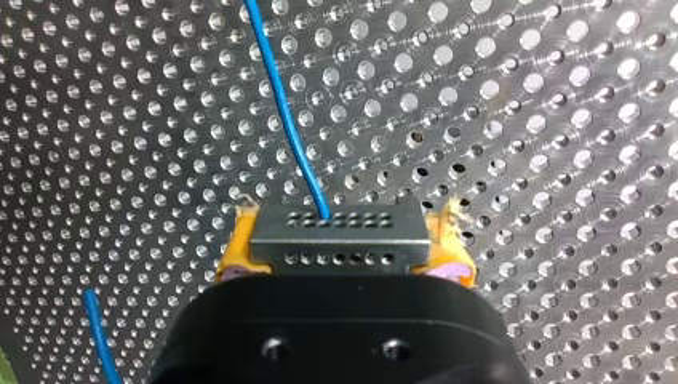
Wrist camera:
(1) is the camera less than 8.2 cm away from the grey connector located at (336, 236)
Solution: no
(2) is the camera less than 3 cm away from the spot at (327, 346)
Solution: no
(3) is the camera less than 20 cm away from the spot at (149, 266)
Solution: no
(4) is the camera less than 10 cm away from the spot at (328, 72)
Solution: no
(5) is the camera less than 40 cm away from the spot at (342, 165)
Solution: yes
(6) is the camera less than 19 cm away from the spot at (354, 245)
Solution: yes
